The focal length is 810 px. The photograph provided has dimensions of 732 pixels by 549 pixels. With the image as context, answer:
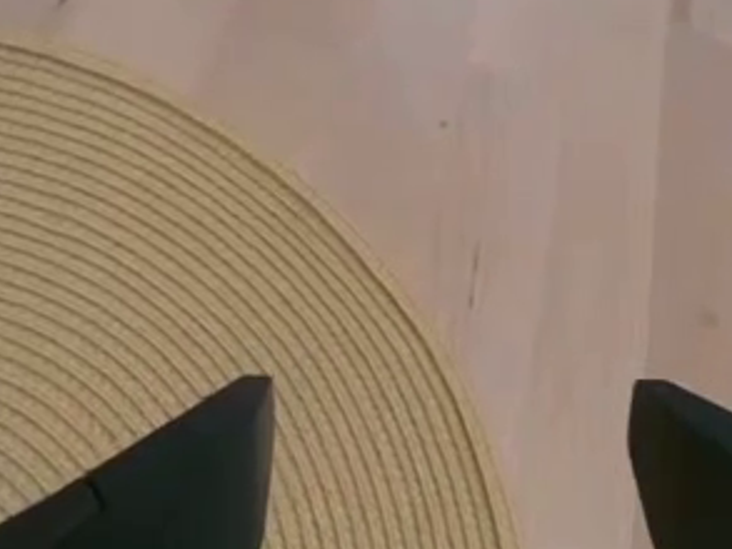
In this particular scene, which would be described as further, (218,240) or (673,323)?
(673,323)

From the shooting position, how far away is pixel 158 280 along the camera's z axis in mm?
246

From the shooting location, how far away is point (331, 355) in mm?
256

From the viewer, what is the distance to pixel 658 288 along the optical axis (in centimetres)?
31.9

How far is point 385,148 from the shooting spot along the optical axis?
11.69 inches

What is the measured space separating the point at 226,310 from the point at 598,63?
0.683 ft

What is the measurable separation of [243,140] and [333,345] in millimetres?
77

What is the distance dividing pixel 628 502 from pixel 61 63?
241 millimetres

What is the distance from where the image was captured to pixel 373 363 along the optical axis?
26.1 cm

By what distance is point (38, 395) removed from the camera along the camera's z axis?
220 millimetres

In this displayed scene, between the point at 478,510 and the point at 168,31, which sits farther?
the point at 168,31

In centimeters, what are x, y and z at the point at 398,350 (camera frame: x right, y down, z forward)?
(1.1, 2.5, 26.6)

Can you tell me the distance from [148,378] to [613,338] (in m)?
0.170

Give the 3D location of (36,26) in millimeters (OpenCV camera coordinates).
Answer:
(-108, -81, 266)

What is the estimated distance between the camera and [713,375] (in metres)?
0.313

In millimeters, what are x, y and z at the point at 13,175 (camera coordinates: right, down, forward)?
(-105, -29, 242)

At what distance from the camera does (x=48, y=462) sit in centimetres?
21.5

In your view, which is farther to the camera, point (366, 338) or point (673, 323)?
point (673, 323)

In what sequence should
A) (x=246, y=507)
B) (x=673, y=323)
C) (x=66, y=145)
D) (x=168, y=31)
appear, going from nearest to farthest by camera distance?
(x=246, y=507) < (x=66, y=145) < (x=168, y=31) < (x=673, y=323)

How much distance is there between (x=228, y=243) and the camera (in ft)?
0.850

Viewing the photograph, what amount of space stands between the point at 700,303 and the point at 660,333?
27 mm

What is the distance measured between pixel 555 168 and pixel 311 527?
0.569 ft

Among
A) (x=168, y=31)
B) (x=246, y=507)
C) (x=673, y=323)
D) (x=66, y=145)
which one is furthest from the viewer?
(x=673, y=323)
